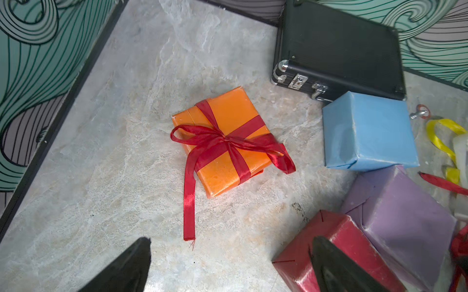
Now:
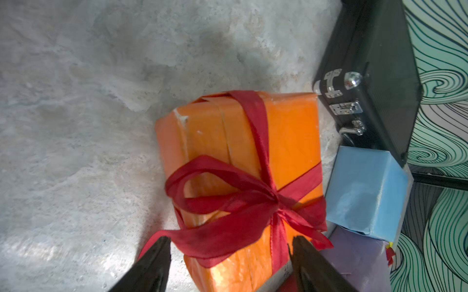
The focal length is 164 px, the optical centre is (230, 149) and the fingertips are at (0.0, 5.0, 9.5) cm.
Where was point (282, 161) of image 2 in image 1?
[226, 120]
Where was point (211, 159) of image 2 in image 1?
[183, 124]
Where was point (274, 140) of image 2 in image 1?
[218, 113]
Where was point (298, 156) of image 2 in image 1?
[237, 116]
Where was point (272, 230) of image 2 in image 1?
[229, 152]
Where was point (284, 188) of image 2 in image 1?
[231, 131]
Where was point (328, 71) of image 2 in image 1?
[274, 68]
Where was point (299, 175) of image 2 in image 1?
[242, 124]
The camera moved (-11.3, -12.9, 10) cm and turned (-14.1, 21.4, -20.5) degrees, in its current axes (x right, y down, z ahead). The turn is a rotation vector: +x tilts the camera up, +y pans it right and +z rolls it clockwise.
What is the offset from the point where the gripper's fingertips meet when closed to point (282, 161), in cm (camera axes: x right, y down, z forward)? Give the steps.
Match in image 1: (226, 120)
Lens distortion: small
Without the rotation = (226, 120) rotated by (14.1, -21.4, 20.5) degrees = (180, 61)
Shift in x = 180 − 282 = -102 px
Pixels from centre = 180 − 230 = -50 px
Depth = (focal length × move right − pixels from centre × move ahead) / shift = (164 × (-11.3) − (-50) × 10) / (-102) = (-1853.2 − (-500)) / (-102) = -1353.2 / (-102) = 13.3 cm
Right of the camera = (x − centre x) × depth / focal length = (282 − 230) × 13.3 / 164 = 4.2 cm
Down from the camera = (y − centre y) × depth / focal length = (161 − 149) × 13.3 / 164 = 1.0 cm
Offset = (right, down, depth) − fingertips = (4.2, 1.0, 13.3) − (0.0, 5.0, 9.5) = (4.2, -4.0, 3.8) cm
Would closing now pinch that exact spot? no
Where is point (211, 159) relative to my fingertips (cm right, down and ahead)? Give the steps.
Match in image 1: (183, 124)
Lens distortion: small
Without the rotation = (183, 124) rotated by (14.1, -21.4, 20.5) degrees = (122, 37)
Shift in y = 37 − 159 = -122 px
Pixels from centre = 37 − 149 = -112 px
Depth = (focal length × move down − pixels from centre × move ahead) / shift = (164 × (-12.9) − (-112) × 10) / (-122) = (-2115.6 − (-1120)) / (-122) = -995.6 / (-122) = 8.2 cm
Right of the camera = (x − centre x) × depth / focal length = (211 − 230) × 8.2 / 164 = -0.9 cm
Down from the camera = (y − centre y) × depth / focal length = (159 − 149) × 8.2 / 164 = 0.5 cm
Offset = (right, down, depth) − fingertips = (-0.9, 0.5, 8.2) − (0.0, 5.0, 9.5) = (-0.9, -4.5, -1.3) cm
Would closing now pinch that exact spot? no
